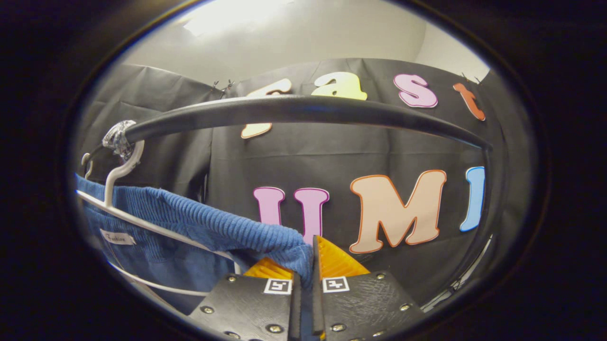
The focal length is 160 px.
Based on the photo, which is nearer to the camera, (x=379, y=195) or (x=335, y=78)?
(x=379, y=195)

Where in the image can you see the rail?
[303,109]

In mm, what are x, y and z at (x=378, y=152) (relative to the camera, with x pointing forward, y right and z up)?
(442, 239, 79)

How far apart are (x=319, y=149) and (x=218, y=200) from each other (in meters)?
0.533

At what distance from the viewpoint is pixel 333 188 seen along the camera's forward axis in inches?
18.62

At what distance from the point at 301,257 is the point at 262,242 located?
0.107 ft

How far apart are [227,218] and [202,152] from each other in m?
0.705

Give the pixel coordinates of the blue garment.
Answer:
(213, 227)

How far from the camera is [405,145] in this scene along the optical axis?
416 millimetres

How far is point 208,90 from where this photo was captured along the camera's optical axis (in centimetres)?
65.9

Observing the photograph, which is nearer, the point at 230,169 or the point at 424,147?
the point at 424,147

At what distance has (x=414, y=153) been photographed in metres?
0.403

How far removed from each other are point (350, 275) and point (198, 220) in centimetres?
12.6

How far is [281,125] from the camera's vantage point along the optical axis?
565mm

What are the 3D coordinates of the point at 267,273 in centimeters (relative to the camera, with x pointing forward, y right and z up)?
(8.0, -2.5, -7.7)

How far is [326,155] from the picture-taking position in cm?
49.3

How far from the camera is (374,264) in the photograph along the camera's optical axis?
41.0 centimetres

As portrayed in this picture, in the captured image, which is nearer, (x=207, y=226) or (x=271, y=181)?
(x=207, y=226)

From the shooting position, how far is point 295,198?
0.508 m

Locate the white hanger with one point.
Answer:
[118, 174]
